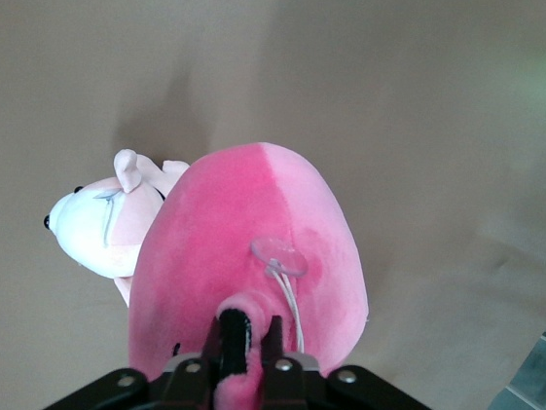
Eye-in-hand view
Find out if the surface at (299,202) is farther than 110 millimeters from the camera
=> yes
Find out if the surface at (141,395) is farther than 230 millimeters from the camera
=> no
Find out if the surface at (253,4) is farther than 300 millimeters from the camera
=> yes
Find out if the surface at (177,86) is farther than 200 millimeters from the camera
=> yes
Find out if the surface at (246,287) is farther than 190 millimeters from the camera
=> no
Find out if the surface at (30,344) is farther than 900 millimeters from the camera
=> no
